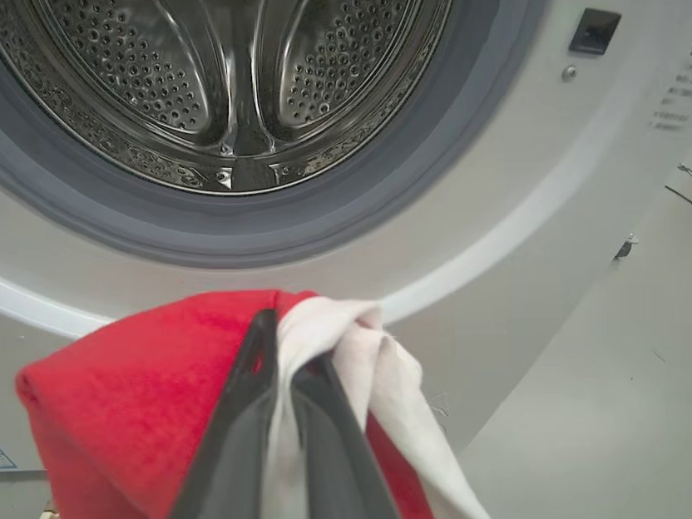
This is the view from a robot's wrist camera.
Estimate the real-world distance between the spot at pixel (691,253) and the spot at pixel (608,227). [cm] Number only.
105.4
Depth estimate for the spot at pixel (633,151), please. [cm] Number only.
26.5
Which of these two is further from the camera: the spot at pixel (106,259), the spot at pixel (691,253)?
spot at pixel (691,253)
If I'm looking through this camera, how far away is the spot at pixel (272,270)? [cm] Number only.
28.7
